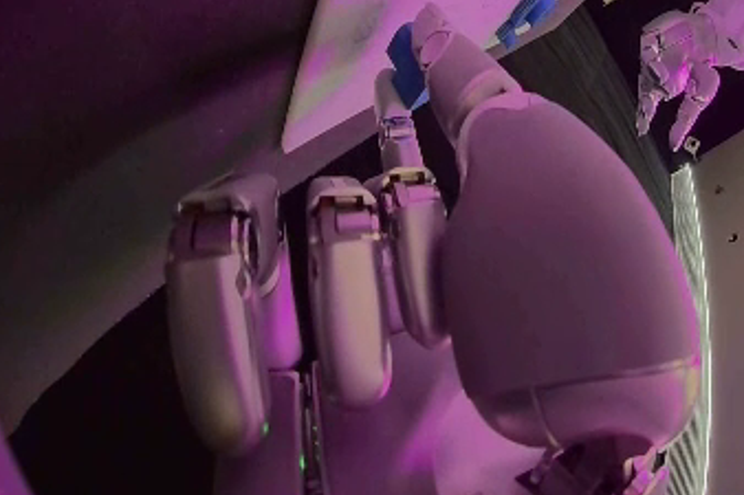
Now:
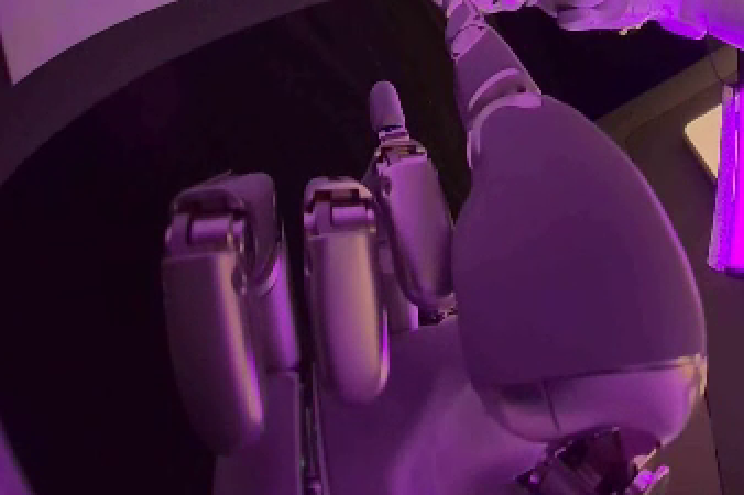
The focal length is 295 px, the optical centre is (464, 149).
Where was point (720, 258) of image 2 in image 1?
out of view
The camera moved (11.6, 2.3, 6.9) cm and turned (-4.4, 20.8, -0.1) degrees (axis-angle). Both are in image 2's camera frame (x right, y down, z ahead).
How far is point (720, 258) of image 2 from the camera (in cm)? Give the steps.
Match in image 1: out of view, so can't triangulate
Depth ≈ 42.7 cm
